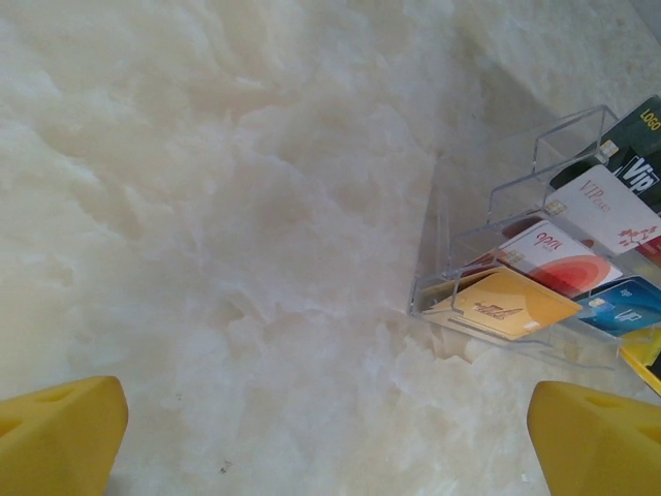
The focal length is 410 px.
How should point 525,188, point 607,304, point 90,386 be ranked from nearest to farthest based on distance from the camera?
point 90,386, point 607,304, point 525,188

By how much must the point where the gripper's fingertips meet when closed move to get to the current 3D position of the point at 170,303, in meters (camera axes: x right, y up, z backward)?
(-0.064, 0.013, -0.074)

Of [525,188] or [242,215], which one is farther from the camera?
[525,188]

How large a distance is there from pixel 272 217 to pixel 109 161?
7.2 centimetres

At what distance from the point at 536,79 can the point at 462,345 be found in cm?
23.4

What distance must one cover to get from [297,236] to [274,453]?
103 mm

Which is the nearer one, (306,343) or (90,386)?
(90,386)

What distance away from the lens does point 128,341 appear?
158 mm

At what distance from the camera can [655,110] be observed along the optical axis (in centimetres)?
17.6

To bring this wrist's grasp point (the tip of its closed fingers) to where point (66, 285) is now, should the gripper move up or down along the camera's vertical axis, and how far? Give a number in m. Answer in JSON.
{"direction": "up", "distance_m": 0.022}

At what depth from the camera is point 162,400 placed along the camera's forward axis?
16.3cm

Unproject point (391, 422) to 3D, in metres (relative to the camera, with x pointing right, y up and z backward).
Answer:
(0.038, -0.096, -0.228)

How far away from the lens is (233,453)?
0.177 m

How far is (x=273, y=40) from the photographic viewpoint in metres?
0.202

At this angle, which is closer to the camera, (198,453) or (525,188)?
(198,453)

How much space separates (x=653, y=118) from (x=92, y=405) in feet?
0.762

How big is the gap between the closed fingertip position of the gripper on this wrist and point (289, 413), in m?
0.110

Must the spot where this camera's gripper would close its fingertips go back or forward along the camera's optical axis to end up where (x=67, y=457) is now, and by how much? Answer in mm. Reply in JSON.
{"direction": "back", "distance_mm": 19}

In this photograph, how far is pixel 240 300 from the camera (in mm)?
184

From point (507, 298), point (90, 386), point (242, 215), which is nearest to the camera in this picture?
point (90, 386)

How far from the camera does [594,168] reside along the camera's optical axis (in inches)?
7.13

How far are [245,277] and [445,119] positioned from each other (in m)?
0.174

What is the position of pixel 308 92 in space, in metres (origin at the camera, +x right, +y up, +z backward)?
(-0.008, 0.083, -0.211)

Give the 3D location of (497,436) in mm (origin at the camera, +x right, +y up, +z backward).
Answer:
(120, -127, -277)

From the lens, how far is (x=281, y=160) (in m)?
0.200

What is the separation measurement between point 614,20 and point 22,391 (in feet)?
1.914

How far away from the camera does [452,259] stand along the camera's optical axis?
264 mm
